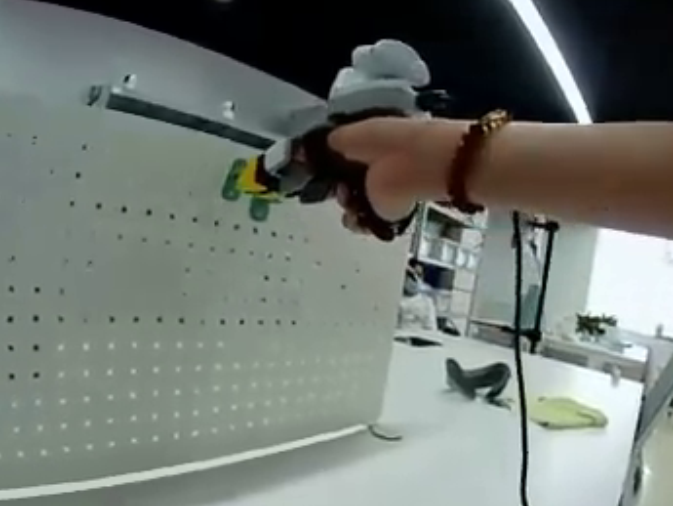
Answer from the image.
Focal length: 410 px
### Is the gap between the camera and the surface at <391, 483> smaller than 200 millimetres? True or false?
False.

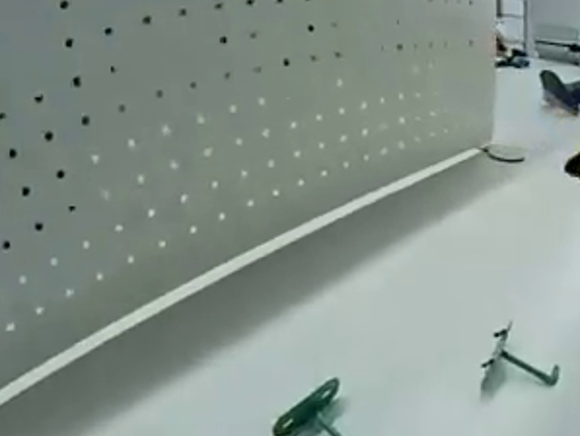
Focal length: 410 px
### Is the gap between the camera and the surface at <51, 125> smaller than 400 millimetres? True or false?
True.

